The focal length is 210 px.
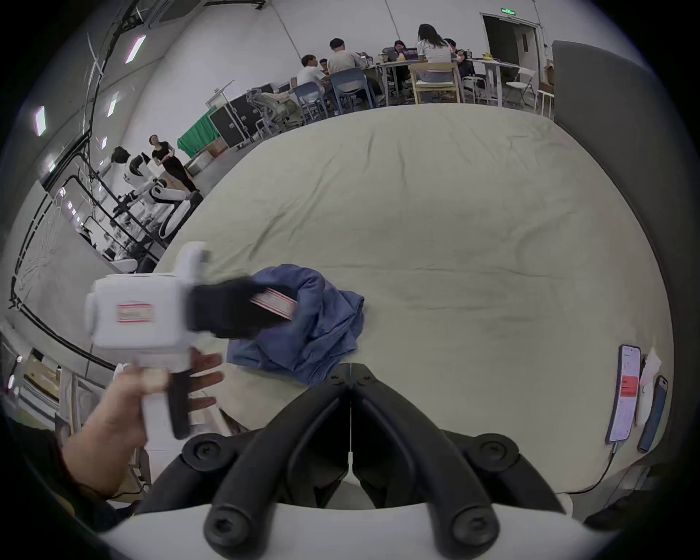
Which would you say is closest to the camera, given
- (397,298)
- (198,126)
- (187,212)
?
(397,298)

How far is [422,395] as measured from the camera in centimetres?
23.5

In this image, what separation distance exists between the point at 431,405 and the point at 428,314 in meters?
0.130

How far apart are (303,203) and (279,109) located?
378.9 cm

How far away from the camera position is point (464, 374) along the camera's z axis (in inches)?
9.04

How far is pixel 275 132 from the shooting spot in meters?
3.718

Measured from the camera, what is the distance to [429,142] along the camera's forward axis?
0.550 meters

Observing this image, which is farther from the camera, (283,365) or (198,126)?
(198,126)

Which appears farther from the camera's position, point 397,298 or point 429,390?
point 397,298

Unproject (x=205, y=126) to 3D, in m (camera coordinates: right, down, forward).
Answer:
(-5.418, -5.792, 5.086)

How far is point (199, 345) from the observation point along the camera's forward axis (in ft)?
1.293

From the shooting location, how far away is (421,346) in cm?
27.0

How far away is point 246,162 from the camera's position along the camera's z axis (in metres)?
1.104

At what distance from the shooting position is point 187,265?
179 millimetres

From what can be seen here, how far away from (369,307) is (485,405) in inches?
8.90

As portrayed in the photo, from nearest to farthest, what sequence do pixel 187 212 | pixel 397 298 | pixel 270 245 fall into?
pixel 397 298
pixel 270 245
pixel 187 212

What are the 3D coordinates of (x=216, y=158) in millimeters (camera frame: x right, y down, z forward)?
(-4420, -4037, 5186)

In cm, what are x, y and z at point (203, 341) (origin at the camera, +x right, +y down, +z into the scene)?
(-34.2, 14.2, 39.7)

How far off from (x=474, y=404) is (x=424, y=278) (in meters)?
0.204

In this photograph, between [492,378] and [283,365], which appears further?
[283,365]

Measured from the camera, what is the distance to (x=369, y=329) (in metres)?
0.308

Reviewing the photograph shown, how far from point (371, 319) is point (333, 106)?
398.4 centimetres

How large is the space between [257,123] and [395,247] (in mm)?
5382
